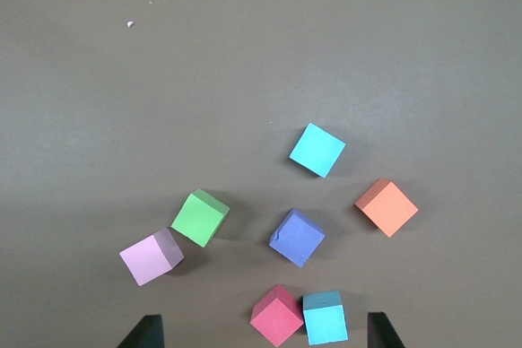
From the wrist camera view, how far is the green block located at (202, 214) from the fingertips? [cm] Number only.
36.9
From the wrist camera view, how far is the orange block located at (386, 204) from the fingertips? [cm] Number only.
37.7
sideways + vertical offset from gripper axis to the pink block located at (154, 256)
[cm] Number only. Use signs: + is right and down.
-18.8, 8.0
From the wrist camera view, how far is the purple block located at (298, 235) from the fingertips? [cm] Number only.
35.4
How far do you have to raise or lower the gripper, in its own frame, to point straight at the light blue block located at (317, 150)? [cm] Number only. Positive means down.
-7.9
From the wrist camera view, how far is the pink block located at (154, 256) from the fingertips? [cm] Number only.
40.6
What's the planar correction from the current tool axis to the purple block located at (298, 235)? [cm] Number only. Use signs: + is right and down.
2.8, 4.6
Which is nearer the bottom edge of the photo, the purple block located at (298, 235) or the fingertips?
the fingertips
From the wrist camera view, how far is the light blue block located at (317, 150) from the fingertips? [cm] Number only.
36.0
